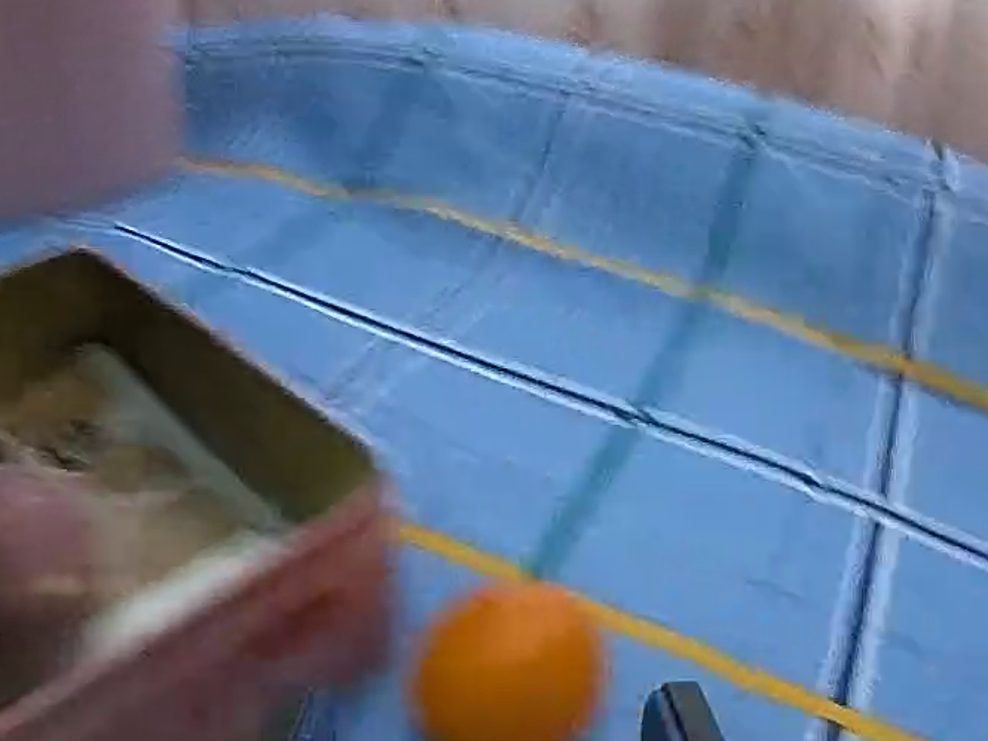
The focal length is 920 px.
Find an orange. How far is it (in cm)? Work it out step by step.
Location: (508, 677)
Endpoints: (412, 694), (605, 662)
Apparent span = √((605 - 412)² + (694 - 662)²) = 196 px
Actual span ≈ 3.7 cm
Depth = focal length · actual span / apparent span = 920 · 3.7 / 196 = 17.4 cm
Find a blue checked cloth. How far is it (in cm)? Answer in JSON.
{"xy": [822, 342], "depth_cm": 31.0}
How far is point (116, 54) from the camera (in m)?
0.349
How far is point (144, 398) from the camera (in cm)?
25.2
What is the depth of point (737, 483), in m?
0.252
